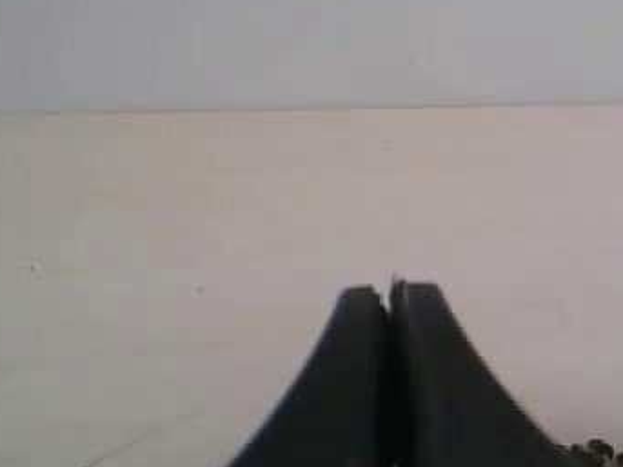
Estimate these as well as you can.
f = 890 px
Point (347, 84) appears at a camera distance of 72 centimetres.
Point (155, 160) appears at a camera distance of 63 centimetres.
Point (613, 302) appears at a camera distance of 51 centimetres.
Point (404, 93) appears at a camera distance of 73 centimetres.
Point (500, 49) appears at a camera distance of 72 centimetres.
Point (209, 91) appears at a camera distance of 70 centimetres.
